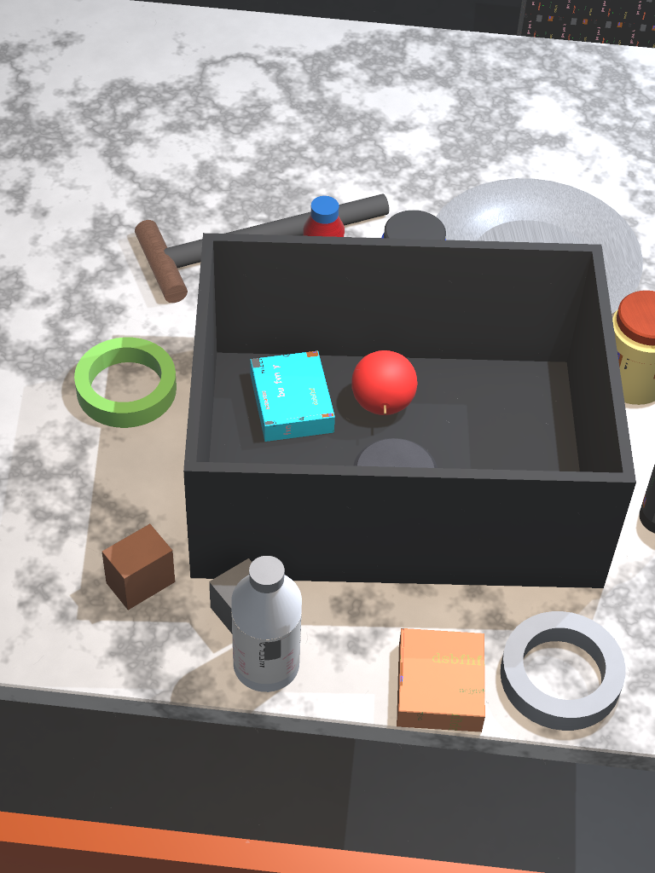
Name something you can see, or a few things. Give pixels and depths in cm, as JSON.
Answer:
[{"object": "box", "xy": [292, 396], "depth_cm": 161.6}]

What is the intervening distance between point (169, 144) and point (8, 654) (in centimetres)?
72.4

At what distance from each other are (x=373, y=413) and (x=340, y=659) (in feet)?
0.940

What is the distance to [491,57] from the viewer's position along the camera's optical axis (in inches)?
79.73

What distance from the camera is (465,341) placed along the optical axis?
5.475 ft

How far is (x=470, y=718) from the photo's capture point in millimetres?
1393

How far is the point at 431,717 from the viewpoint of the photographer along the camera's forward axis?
1.396 meters

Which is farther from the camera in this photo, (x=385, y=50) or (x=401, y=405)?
(x=385, y=50)

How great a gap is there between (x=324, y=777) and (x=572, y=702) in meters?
0.925

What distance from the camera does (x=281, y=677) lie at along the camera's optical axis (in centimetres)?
141.7

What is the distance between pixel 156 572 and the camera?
146.9 centimetres

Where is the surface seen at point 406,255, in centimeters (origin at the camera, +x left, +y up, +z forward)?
(-7.9, 18.2, 157.0)

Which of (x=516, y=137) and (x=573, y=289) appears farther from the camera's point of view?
(x=516, y=137)

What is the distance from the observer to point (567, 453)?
1615 millimetres

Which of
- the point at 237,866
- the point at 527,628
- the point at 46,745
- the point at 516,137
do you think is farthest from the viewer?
the point at 46,745

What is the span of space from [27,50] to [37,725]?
0.970 m

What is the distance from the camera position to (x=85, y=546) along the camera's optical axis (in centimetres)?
152.6

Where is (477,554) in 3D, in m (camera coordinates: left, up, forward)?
(-0.141, -0.111, 1.472)
